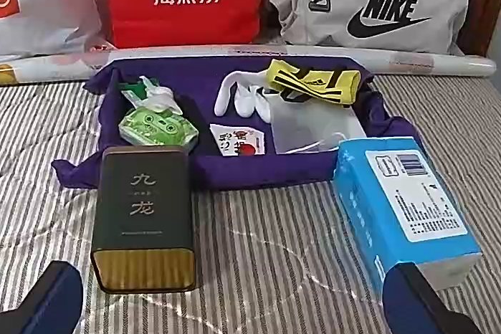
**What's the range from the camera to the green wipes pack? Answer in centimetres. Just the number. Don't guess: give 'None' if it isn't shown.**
46.2

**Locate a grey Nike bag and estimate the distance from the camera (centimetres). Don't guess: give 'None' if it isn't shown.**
(373, 3), 62.2 cm

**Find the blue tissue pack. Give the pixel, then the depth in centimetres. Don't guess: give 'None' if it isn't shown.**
(406, 212), 35.8 cm

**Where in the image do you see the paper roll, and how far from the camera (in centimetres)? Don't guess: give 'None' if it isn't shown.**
(442, 64), 65.5 cm

